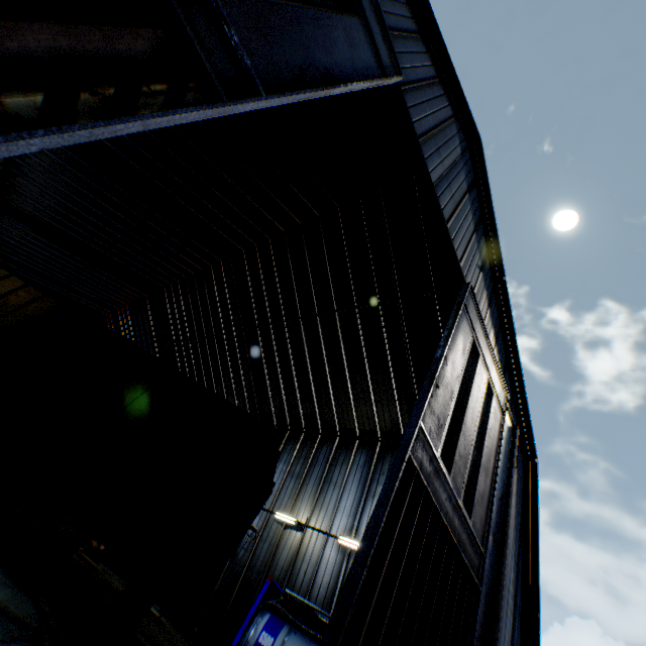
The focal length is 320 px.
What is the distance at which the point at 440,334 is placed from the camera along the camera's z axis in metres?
14.7

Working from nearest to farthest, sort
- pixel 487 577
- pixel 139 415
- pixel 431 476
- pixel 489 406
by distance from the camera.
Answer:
pixel 431 476 → pixel 139 415 → pixel 487 577 → pixel 489 406

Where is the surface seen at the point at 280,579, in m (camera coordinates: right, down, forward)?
(-2.05, 12.28, 15.44)

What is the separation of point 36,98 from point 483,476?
10.5 metres

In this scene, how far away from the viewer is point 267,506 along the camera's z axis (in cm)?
1883

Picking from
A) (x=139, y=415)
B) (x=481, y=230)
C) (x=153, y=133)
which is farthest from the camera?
(x=153, y=133)

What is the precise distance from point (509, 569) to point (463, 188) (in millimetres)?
12247

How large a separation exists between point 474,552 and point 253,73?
997cm

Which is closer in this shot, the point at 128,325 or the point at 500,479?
the point at 500,479

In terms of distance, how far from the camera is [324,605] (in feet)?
44.7

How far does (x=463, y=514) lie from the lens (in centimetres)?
711

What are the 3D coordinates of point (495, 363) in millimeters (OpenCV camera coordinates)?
(5753, 1366, 10797)

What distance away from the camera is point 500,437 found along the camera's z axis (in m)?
10.1

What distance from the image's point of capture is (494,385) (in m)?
10.2

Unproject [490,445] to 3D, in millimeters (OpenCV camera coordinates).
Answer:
(4780, 3509, 9242)

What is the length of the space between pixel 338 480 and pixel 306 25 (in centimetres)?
1802

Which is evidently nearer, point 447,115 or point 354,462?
point 447,115

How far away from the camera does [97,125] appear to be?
2551 mm

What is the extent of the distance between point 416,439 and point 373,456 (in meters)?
12.1

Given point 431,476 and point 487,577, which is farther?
point 487,577

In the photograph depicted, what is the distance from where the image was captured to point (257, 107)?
4.11 metres

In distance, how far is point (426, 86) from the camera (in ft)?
31.8

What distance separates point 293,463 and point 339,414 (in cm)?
438
